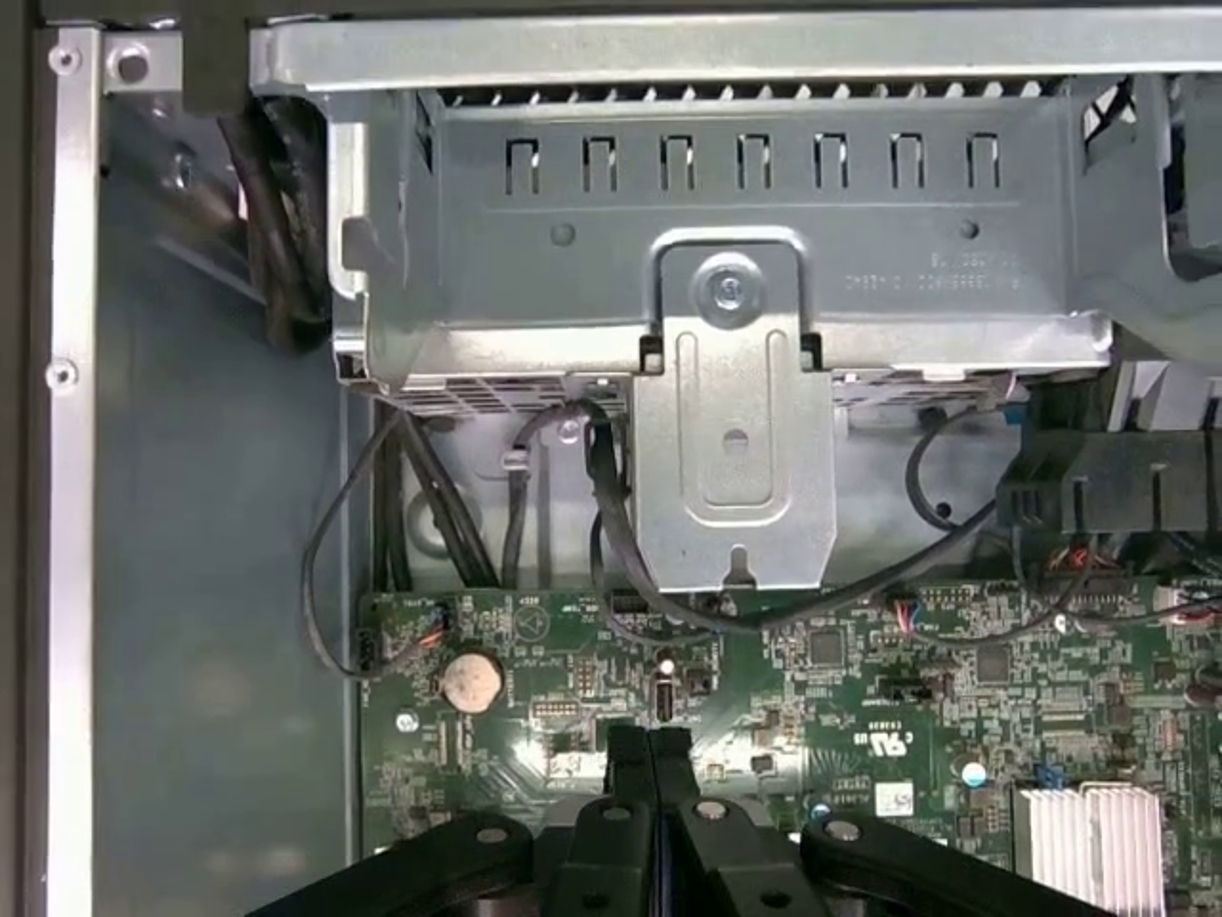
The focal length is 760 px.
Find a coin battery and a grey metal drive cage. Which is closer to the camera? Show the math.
Coin battery: at (468, 681), depth ≈ 25.5 cm
Grey metal drive cage: at (726, 228), depth ≈ 18.4 cm
Comparison: 18.4 < 25.5
Closer: grey metal drive cage
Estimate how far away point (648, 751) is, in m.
0.137
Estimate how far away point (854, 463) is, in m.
0.278
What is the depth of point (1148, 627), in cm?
26.3
